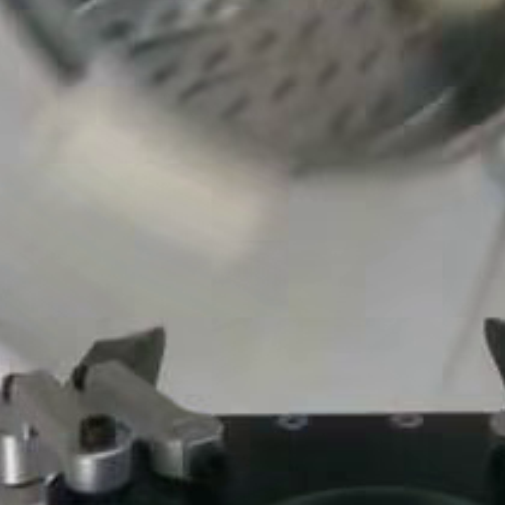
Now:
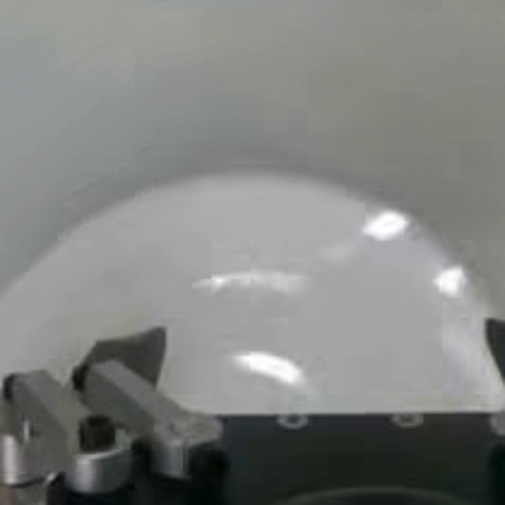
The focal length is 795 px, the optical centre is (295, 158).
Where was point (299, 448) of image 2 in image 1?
on the gripper
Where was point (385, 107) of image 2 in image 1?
[31, 246]
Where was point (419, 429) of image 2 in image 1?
on the gripper
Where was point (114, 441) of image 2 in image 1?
on the gripper
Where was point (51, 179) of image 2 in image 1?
out of view
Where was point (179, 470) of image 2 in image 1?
on the gripper
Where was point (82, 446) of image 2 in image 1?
on the gripper
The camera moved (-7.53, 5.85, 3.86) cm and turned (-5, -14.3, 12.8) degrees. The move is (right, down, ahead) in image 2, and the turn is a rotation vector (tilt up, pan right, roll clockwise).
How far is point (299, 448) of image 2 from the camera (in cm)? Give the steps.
Match in image 1: it moves with the camera, so can't triangulate
Estimated depth ≈ 15.5 cm
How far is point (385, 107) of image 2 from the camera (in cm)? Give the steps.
Match in image 1: (31, 246)
Lens distortion: small
Without the rotation = (31, 246) rotated by (5, 14.3, -12.8) degrees = (255, 206)
Shift in x = 255 − 385 = -130 px
Pixels from centre = 255 − 295 = -40 px
Depth = (focal length × move right − pixels from centre × move ahead) ÷ shift = (795 × (-7.53) − (-40) × 3.86) ÷ (-130) = (-5986.35 − (-154.4)) ÷ (-130) = -5831.95 ÷ (-130) = 44.9 cm
